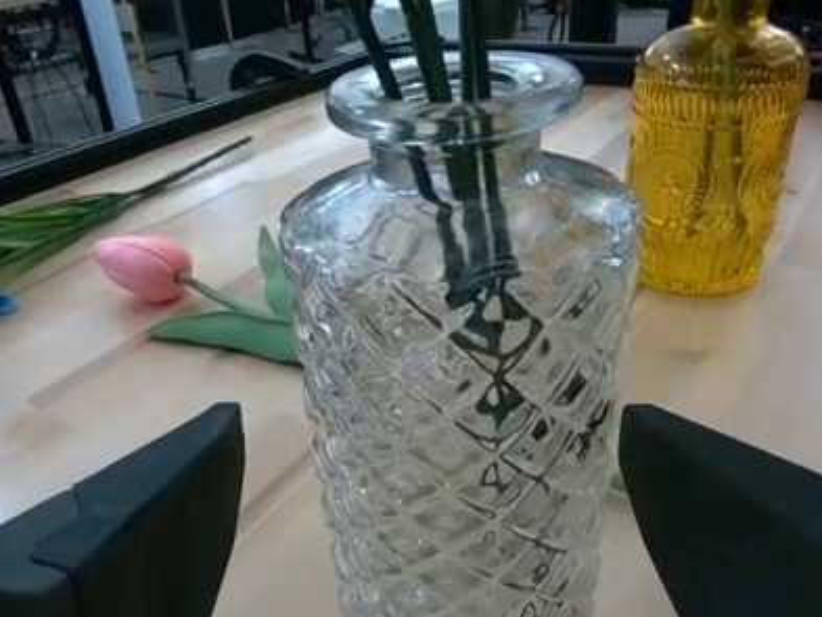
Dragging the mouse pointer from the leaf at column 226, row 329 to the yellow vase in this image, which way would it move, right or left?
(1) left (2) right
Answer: 2
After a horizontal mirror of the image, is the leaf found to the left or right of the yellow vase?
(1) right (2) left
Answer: 1
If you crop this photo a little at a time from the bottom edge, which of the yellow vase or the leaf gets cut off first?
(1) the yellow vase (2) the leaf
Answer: 2
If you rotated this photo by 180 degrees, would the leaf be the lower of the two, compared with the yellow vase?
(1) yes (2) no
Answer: 2
